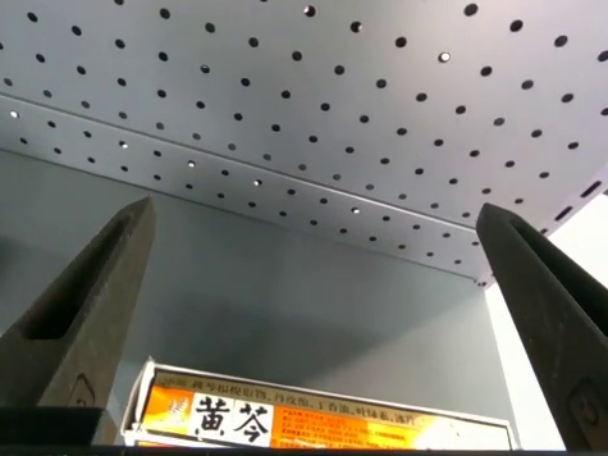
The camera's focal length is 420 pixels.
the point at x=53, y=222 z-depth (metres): 0.275
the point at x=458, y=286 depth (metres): 0.341
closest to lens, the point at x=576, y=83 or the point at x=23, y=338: point at x=23, y=338
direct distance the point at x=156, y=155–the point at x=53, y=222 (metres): 0.082
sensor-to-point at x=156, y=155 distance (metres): 0.287
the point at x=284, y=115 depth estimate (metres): 0.252
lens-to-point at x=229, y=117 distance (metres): 0.257
